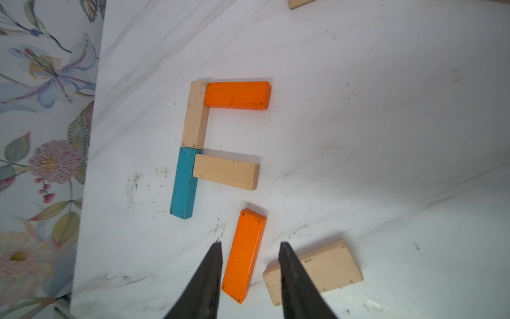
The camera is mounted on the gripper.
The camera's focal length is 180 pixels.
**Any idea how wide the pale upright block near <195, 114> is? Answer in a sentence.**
The real width of the pale upright block near <195, 114> is roughly 3.2 cm.

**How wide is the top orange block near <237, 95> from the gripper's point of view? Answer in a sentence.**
The estimated width of the top orange block near <237, 95> is 3.1 cm.

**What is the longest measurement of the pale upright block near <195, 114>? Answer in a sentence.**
Measured end to end, the pale upright block near <195, 114> is approximately 8.8 cm.

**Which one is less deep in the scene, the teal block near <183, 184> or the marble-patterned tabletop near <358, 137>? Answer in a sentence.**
Between the teal block near <183, 184> and the marble-patterned tabletop, the one that comes first in depth is the marble-patterned tabletop.

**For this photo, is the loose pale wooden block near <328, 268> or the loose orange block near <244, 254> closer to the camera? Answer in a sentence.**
Depth-wise, of the loose pale wooden block near <328, 268> and the loose orange block near <244, 254>, the nearer is the loose pale wooden block.

